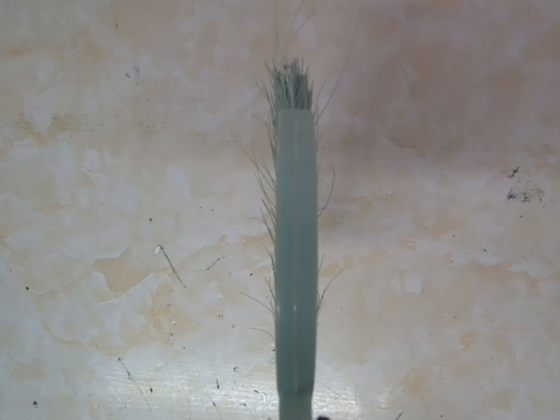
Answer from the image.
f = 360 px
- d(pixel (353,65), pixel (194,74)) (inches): 4.6
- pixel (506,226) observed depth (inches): 10.1
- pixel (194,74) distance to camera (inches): 10.8
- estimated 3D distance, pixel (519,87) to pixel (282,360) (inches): 10.8
